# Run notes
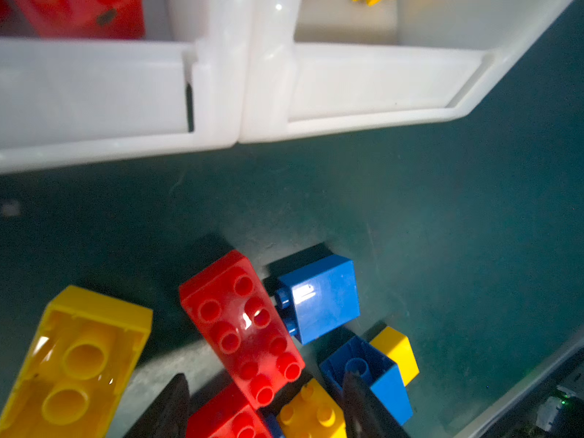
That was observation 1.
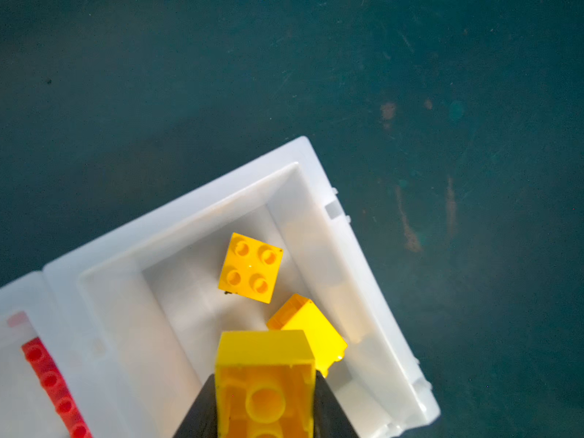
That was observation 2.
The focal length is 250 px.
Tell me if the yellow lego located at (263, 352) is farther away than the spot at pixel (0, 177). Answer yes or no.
No.
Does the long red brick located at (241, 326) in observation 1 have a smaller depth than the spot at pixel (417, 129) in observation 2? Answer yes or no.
Yes.
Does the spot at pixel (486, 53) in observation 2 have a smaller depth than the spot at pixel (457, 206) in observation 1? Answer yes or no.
No.
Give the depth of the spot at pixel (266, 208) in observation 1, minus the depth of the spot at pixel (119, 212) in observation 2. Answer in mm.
-34 millimetres.
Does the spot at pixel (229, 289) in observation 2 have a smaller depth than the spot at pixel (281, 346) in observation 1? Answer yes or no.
No.
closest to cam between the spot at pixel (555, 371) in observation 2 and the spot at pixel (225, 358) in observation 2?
The spot at pixel (225, 358) in observation 2.
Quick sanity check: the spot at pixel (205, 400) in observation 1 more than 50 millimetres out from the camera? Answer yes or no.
Yes.
